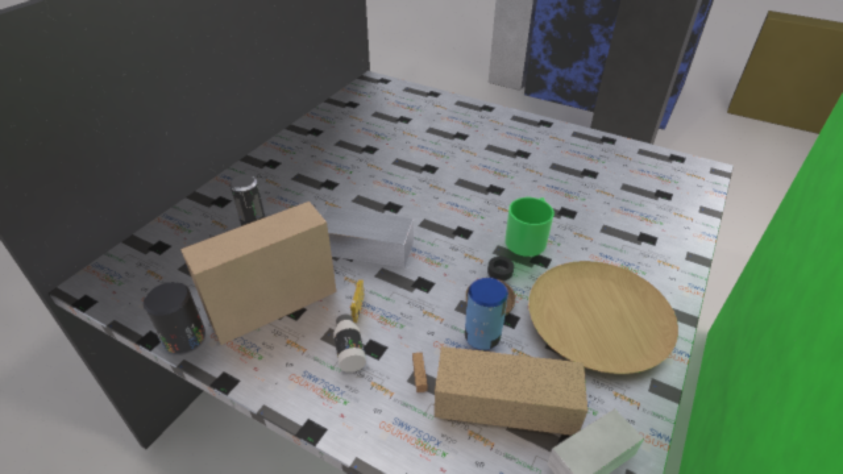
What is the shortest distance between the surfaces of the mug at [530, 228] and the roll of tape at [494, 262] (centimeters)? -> 4.0 centimetres
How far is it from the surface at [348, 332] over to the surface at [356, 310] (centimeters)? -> 6.4 centimetres
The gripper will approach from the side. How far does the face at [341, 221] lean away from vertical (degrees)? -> 90°
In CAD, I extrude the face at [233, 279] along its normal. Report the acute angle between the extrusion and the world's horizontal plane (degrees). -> 0°
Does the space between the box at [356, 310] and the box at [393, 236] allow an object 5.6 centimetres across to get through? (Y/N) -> Y
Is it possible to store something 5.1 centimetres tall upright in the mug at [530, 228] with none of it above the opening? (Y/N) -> Y
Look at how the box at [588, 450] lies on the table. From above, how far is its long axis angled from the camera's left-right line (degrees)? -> 31°
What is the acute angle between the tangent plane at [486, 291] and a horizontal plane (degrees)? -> 0°
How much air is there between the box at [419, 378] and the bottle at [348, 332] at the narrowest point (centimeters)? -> 7.9 centimetres
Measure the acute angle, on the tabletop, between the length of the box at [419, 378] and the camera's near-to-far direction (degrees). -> 7°
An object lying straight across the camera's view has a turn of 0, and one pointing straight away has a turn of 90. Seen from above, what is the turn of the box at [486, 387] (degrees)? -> 8°
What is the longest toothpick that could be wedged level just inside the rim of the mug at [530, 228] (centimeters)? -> 8.4 centimetres
